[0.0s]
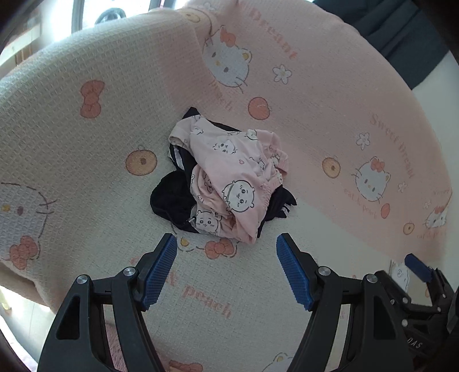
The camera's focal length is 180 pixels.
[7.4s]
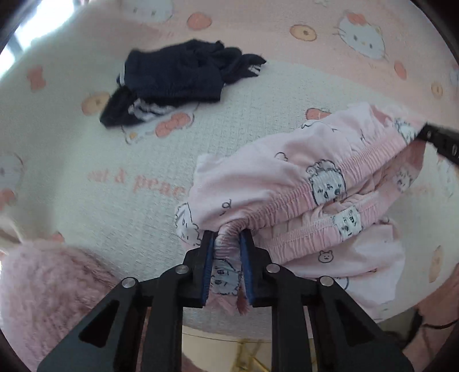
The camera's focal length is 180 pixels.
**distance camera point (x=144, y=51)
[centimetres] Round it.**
~29 cm

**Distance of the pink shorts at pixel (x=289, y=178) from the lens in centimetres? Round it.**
~11 cm

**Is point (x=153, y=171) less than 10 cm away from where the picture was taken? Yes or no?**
no

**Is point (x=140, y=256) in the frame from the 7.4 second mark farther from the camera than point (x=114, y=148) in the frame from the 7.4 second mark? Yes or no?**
no

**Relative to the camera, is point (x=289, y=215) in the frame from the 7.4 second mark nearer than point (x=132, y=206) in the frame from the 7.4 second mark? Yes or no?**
yes

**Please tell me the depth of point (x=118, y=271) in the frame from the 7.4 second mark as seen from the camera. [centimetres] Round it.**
~15 cm

